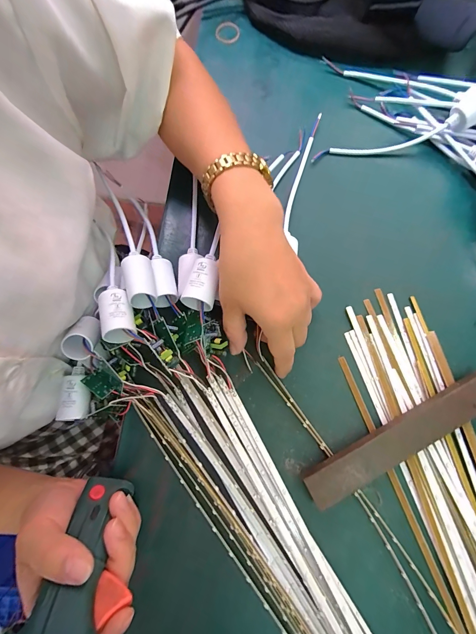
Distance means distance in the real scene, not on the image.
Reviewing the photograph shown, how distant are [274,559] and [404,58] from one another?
1.903 feet

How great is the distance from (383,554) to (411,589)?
0.114ft

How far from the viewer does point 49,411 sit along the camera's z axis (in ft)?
1.000

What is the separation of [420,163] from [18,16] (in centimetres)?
39.9

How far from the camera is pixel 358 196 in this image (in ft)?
1.209

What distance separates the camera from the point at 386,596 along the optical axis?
25.9 centimetres

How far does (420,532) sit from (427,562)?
0.024 meters

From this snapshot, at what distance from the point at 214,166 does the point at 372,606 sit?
400 mm

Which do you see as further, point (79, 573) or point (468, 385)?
point (468, 385)

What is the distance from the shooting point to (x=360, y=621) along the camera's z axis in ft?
0.806

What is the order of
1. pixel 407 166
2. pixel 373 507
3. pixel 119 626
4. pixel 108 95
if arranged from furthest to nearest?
pixel 407 166 > pixel 373 507 > pixel 108 95 > pixel 119 626

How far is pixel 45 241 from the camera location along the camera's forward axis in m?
0.215

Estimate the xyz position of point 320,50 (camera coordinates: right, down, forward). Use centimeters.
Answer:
(10.4, -33.8, 37.4)

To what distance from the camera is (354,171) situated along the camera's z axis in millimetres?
358

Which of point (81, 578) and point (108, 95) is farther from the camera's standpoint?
point (108, 95)

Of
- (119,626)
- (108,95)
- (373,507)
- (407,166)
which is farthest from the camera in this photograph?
(407,166)

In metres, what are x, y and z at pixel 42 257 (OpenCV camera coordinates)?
(-0.142, -0.044, 0.213)

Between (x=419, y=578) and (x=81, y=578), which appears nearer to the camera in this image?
(x=81, y=578)

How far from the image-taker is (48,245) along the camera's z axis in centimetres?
21.8

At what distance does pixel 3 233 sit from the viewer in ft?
0.613

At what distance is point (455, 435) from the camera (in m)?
0.283

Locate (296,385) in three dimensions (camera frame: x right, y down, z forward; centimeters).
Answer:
(6.0, 7.0, 29.9)

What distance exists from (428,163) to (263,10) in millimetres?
286
